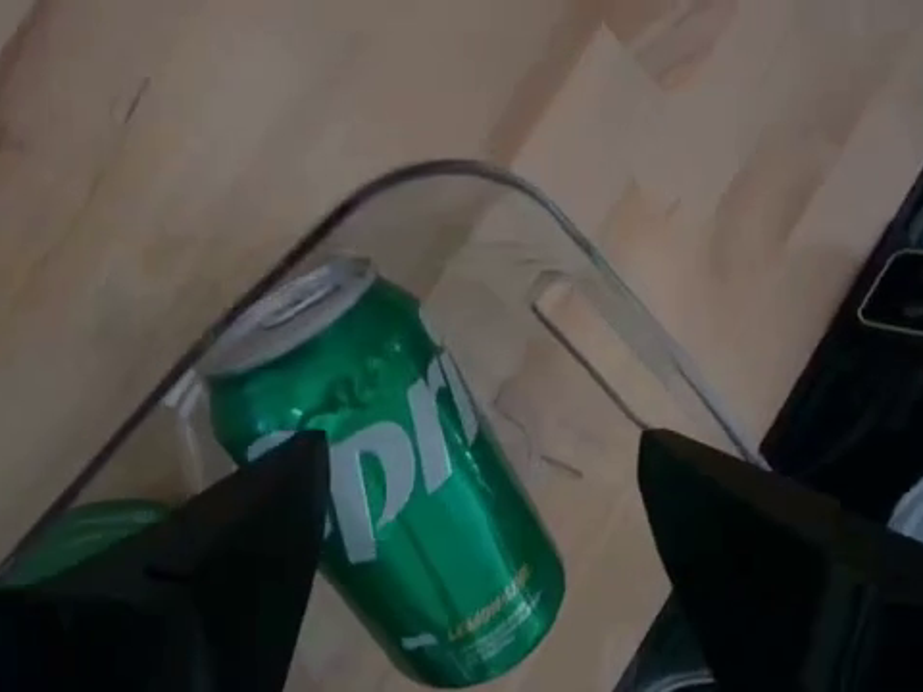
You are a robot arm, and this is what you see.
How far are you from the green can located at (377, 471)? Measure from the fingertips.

Distance is 1.6 in.

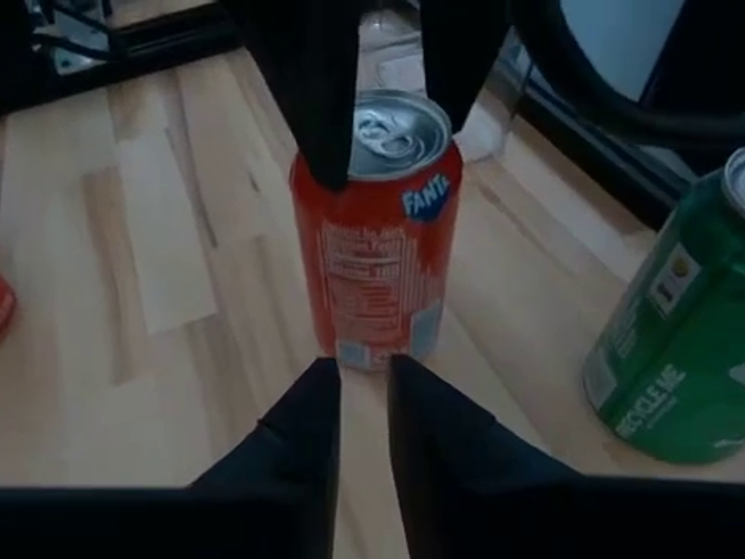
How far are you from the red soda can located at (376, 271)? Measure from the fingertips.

Distance is 3.4 in.

